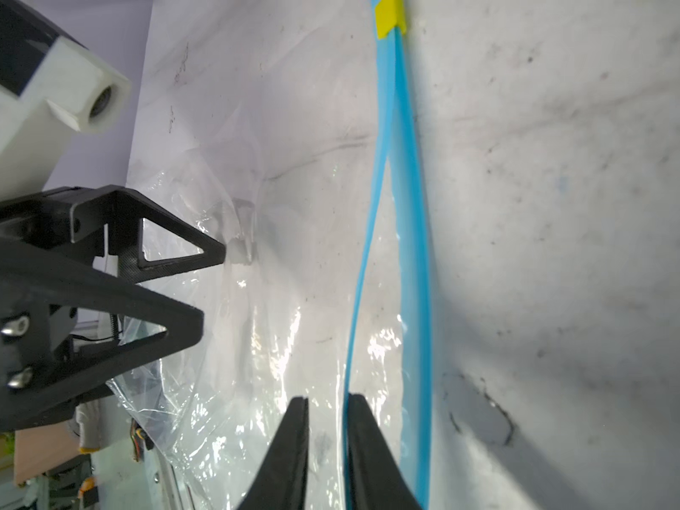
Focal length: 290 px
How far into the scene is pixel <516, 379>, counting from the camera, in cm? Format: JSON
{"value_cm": 9.3}
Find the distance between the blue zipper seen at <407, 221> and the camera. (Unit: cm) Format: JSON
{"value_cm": 11.4}
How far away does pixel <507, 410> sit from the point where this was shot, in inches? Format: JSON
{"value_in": 3.7}
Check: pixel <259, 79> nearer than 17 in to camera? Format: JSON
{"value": true}
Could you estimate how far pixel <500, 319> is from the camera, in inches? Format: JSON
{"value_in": 3.8}
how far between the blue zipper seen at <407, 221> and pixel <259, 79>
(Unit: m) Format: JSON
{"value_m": 0.147}
